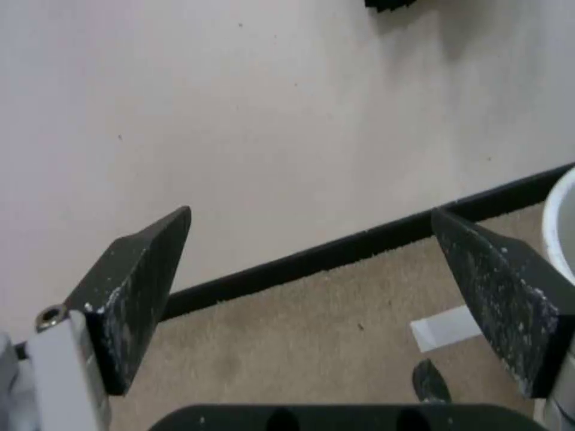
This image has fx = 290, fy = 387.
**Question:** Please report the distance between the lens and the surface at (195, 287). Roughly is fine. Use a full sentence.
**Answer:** The surface at (195, 287) lies at roughly 671 millimeters from the camera.

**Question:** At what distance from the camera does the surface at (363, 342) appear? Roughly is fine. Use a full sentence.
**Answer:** The image puts the surface at (363, 342) at a depth of 538 millimeters.

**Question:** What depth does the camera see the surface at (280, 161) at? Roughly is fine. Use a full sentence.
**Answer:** From the viewpoint of this photo, the surface at (280, 161) is 559 millimeters away.

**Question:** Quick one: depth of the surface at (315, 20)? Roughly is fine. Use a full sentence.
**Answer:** Measured from the camera, the surface at (315, 20) is 462 millimeters away.

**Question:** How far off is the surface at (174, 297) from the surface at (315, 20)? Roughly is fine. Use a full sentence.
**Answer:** The distance separating the surface at (315, 20) and the surface at (174, 297) is roughly 529 millimeters.

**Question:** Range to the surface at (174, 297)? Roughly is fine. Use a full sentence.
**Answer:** From the lens, the surface at (174, 297) is about 677 millimeters away.

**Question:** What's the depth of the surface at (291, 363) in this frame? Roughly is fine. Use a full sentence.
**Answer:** In camera coordinates, the surface at (291, 363) has a depth of 547 millimeters.

